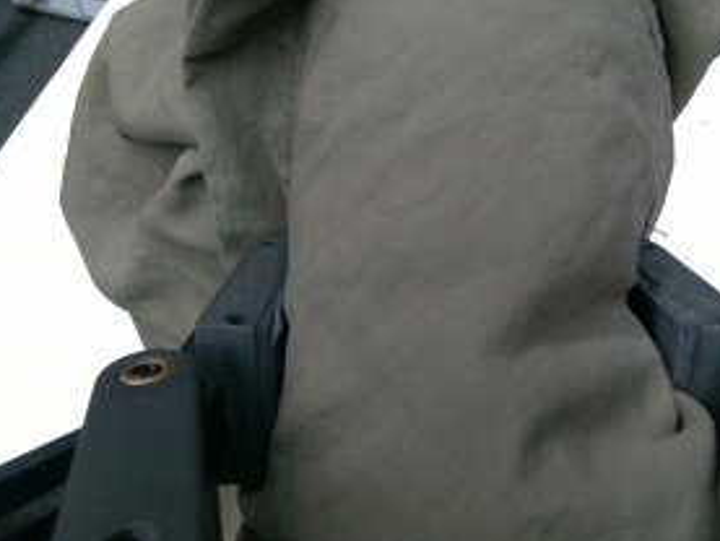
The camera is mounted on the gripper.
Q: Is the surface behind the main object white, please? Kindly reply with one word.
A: Yes
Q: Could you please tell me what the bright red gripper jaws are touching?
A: The jaws are black, touching fabric.
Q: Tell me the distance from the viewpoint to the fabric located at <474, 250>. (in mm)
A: 69 mm
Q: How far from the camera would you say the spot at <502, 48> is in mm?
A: 73 mm
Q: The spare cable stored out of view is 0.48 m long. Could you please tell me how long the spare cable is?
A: 0.48 m
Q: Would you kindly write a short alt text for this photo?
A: A robotic gripper holds a bunched piece of olive-grey fabric above a white surface.
